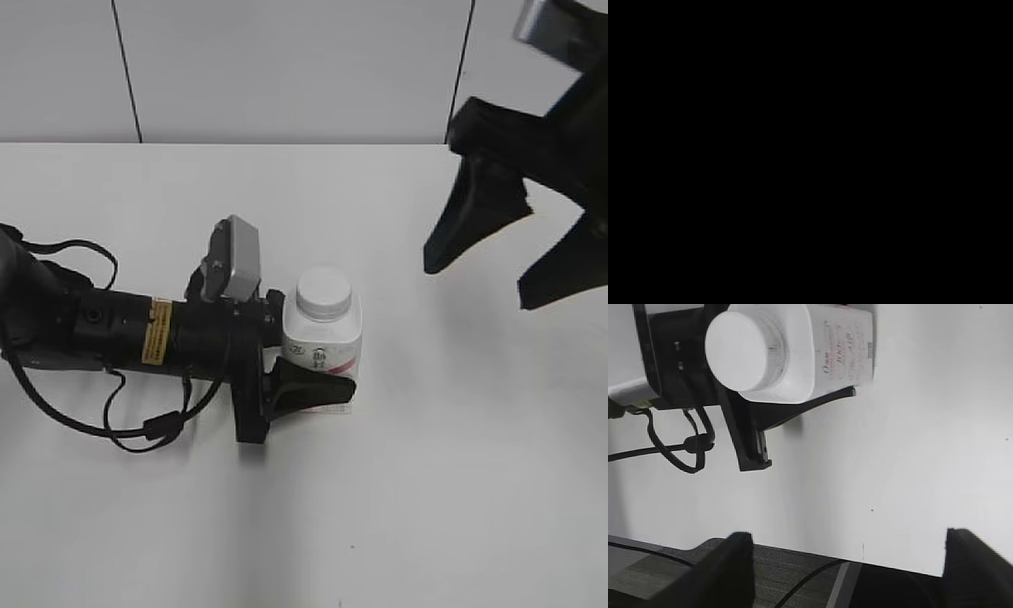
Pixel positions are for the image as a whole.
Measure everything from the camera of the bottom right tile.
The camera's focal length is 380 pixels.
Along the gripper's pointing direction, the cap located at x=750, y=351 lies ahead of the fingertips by 10 cm.
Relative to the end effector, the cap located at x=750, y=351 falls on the left.
